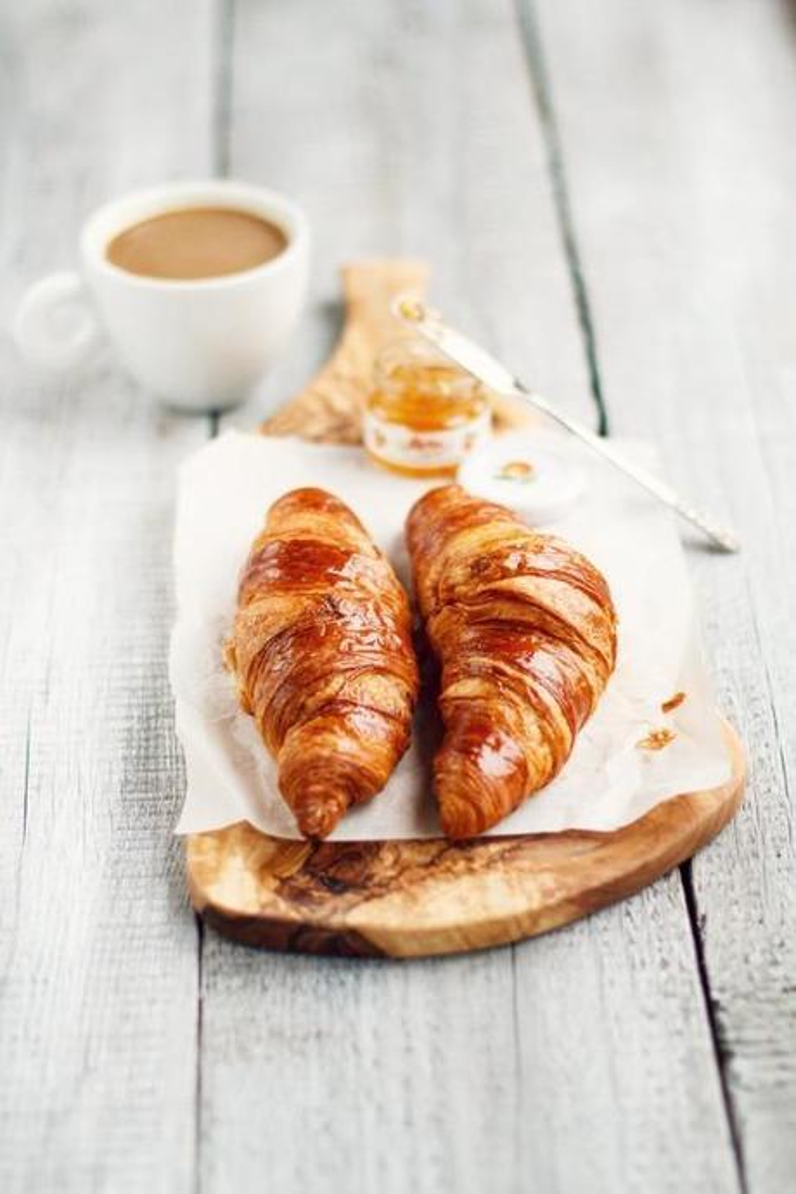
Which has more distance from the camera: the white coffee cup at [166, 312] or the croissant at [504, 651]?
the white coffee cup
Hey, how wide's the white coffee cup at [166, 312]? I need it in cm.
8.3cm
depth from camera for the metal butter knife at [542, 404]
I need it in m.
0.819m
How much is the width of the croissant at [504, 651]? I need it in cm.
5.4cm
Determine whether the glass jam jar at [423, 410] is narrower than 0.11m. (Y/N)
Y
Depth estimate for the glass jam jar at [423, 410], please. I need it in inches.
32.5in
